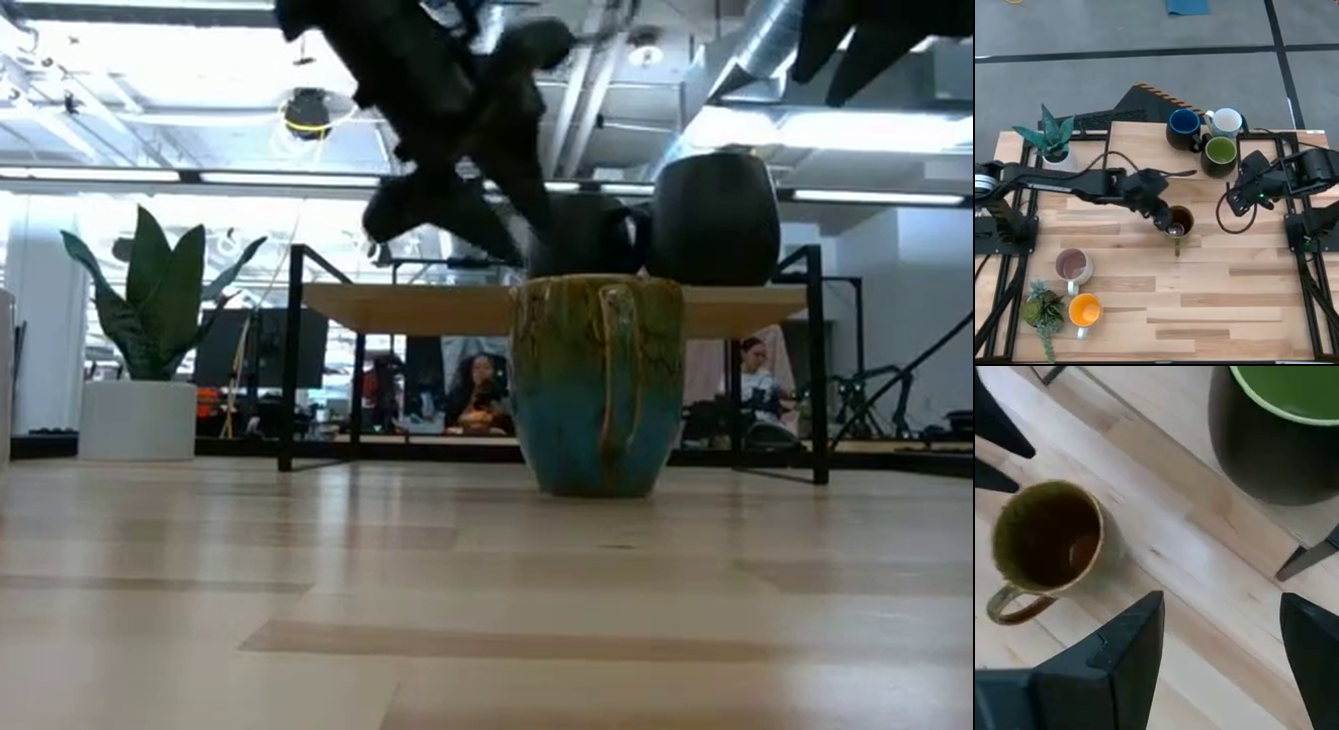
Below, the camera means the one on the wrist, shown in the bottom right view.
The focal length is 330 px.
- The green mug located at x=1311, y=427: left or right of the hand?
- right
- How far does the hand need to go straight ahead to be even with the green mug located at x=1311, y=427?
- 3.8 centimeters
